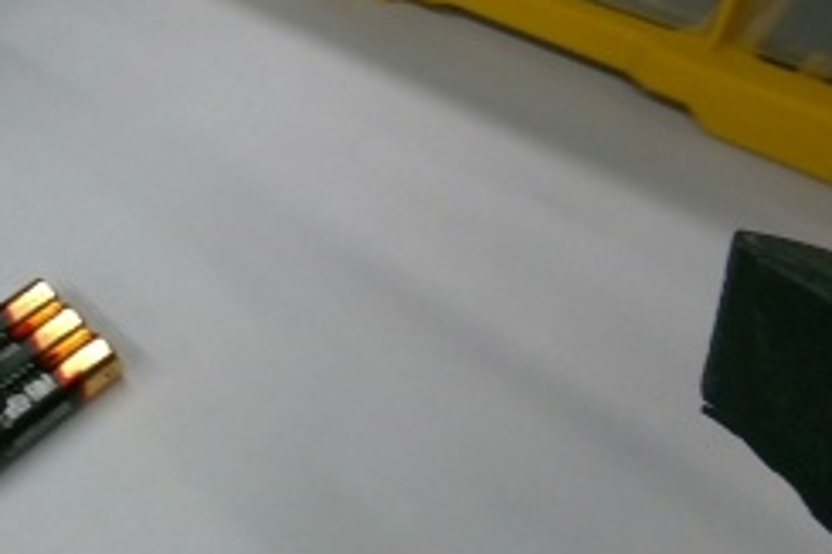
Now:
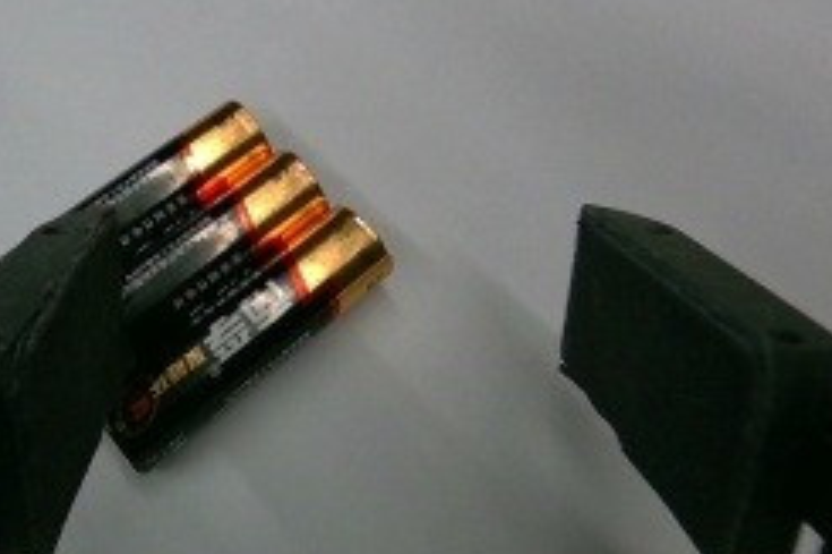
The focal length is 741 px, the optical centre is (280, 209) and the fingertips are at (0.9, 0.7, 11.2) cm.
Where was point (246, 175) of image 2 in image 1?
[41, 318]
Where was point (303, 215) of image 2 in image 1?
[73, 339]
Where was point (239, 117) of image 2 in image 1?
[41, 286]
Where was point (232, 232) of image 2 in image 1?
[29, 350]
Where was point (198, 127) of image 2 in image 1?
[16, 294]
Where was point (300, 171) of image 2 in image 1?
[73, 314]
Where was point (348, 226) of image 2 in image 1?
[95, 343]
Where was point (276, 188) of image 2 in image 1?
[57, 324]
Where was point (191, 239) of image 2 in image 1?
[6, 354]
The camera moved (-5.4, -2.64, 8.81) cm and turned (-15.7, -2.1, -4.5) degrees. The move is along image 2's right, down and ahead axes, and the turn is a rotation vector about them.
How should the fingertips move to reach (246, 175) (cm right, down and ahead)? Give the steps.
Same point in image 1: (41, 318)
Lens distortion: small
Without the rotation = (41, 318) rotated by (15.7, 2.1, 4.5) degrees = (71, 96)
Disparity in x = 71 - 246 = -175 px
Pixels from centre = 71 - 280 = -209 px
Depth = (focal length · move right - pixels from centre · move ahead) / disparity = (741 · (-5.4) - (-209) · 8.81) / (-175) = (-4001.4 - (-1841.29)) / (-175) = -2160.11 / (-175) = 12.3 cm
Right of the camera = (x - centre x) · depth / focal length = (246 - 280) · 12.3 / 741 = -0.6 cm
Down from the camera = (y - centre y) · depth / focal length = (175 - 209) · 12.3 / 741 = -0.6 cm
From the fingertips = (right, down, depth) - fingertips = (-0.6, -0.6, 12.3) - (0.9, 0.7, 11.2) = (-1.5, -1.3, 1.1) cm
Between the fingers? maybe
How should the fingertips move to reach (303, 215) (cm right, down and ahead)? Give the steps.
Same point in image 1: (73, 339)
Lens distortion: small
Without the rotation = (73, 339) rotated by (15.7, 2.1, 4.5) degrees = (102, 119)
Disparity in x = 102 - 303 = -201 px
Pixels from centre = 102 - 280 = -178 px
Depth = (focal length · move right - pixels from centre · move ahead) / disparity = (741 · (-5.4) - (-178) · 8.81) / (-201) = (-4001.4 - (-1568.18)) / (-201) = -2433.22 / (-201) = 12.1 cm
Right of the camera = (x - centre x) · depth / focal length = (303 - 280) · 12.1 / 741 = 0.4 cm
Down from the camera = (y - centre y) · depth / focal length = (215 - 209) · 12.1 / 741 = 0.1 cm
From the fingertips = (right, down, depth) - fingertips = (0.4, 0.1, 12.1) - (0.9, 0.7, 11.2) = (-0.5, -0.6, 0.9) cm
Between the fingers? maybe
